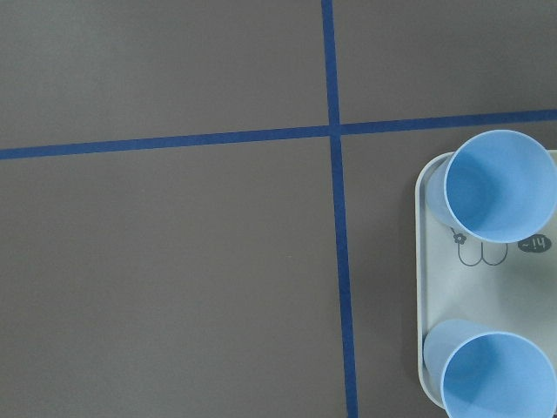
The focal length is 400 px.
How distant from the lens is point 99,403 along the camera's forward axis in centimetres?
37.5

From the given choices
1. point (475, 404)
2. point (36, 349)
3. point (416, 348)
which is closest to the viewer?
point (475, 404)

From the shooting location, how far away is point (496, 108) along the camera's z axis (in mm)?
359

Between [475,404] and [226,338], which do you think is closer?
[475,404]

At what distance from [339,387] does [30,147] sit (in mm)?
366

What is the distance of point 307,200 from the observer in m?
0.368

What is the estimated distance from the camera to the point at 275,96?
37.3 centimetres

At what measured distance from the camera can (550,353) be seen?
0.347 meters

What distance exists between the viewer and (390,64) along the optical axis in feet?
1.201

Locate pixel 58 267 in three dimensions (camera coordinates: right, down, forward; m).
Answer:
(-0.208, 0.053, 0.382)

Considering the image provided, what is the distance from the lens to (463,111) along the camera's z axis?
0.361 metres

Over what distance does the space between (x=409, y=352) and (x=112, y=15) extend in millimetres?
416

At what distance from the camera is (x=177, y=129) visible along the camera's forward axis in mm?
378

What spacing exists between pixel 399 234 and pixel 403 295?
0.054 metres

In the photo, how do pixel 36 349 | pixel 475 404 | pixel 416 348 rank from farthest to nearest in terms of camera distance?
pixel 36 349
pixel 416 348
pixel 475 404

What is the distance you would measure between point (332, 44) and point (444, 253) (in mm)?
214

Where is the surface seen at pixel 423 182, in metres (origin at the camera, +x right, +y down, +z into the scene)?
(0.127, -0.025, 0.355)

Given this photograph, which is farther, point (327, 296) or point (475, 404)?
point (327, 296)

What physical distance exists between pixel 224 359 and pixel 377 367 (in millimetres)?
137

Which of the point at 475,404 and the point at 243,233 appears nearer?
the point at 475,404

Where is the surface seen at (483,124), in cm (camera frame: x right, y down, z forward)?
(18.2, -7.7, 35.9)

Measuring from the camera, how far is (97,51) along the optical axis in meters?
0.386

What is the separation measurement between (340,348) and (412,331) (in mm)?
65
